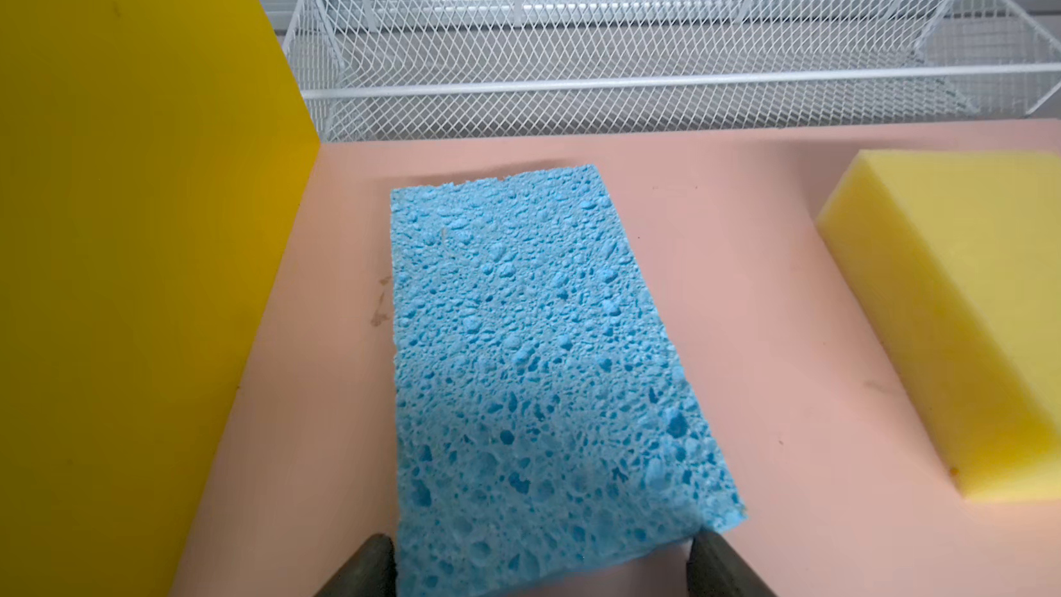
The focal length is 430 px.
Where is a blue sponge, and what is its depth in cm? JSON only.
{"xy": [563, 468], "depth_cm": 9.9}
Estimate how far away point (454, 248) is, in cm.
13.6
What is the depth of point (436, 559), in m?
0.09
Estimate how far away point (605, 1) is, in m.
0.28
